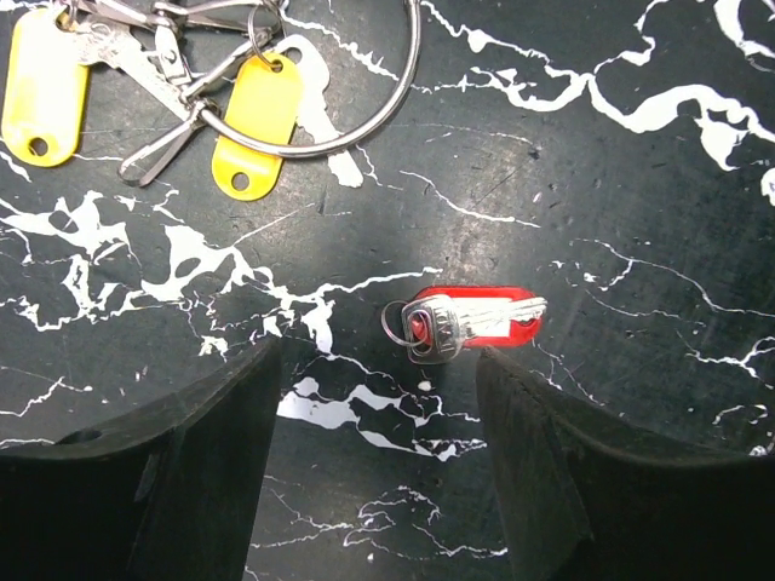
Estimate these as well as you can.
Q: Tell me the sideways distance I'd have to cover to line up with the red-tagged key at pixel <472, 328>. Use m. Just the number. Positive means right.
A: 0.035
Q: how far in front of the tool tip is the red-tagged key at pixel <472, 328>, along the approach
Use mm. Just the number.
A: 19
